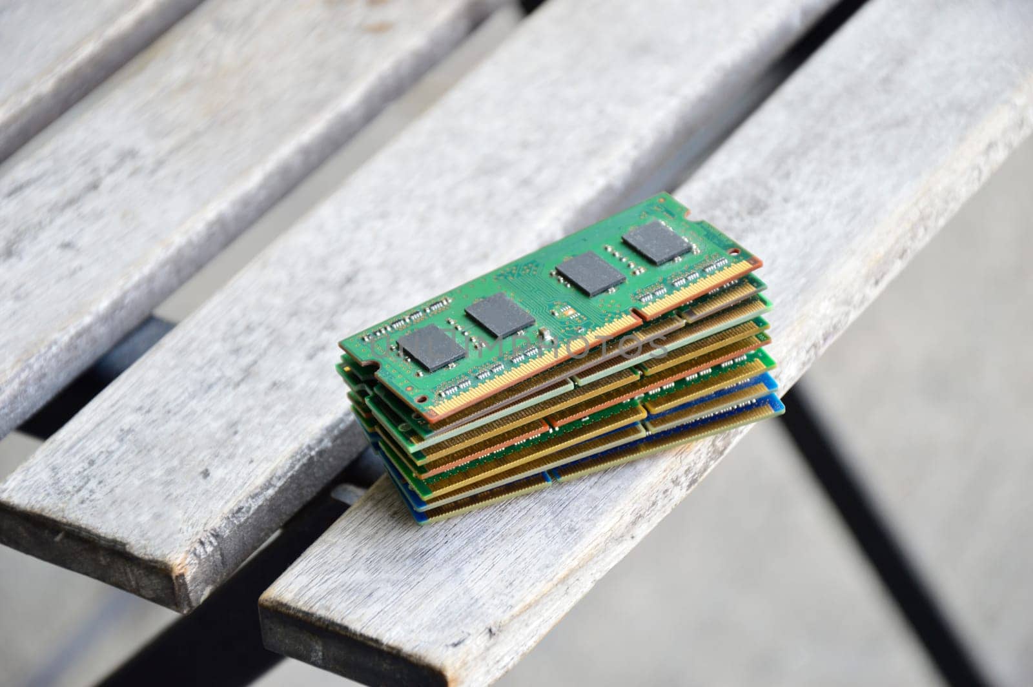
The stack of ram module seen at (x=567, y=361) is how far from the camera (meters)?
The depth is 0.310 meters.

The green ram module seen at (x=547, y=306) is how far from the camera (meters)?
The depth is 0.317 meters.

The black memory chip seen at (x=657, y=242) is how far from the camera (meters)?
The depth is 0.325 meters.

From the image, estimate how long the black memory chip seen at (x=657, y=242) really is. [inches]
It measures roughly 0.5 inches.

